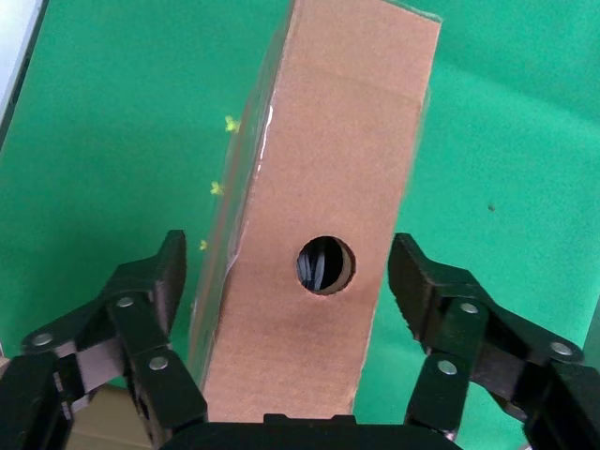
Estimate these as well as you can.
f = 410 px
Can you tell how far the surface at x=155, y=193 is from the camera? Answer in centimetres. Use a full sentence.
From the lens, the surface at x=155, y=193 is about 34.7 centimetres away.
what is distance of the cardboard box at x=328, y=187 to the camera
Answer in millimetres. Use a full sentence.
The distance from the camera to the cardboard box at x=328, y=187 is 134 millimetres.
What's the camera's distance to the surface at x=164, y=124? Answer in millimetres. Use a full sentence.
The surface at x=164, y=124 has a depth from the camera of 347 millimetres.
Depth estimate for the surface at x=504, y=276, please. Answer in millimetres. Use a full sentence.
The z-distance from the camera to the surface at x=504, y=276 is 396 millimetres.
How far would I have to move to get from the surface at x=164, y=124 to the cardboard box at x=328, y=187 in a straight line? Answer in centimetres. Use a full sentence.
The direct distance between the surface at x=164, y=124 and the cardboard box at x=328, y=187 works out to 25.9 centimetres.
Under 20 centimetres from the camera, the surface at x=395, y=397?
no
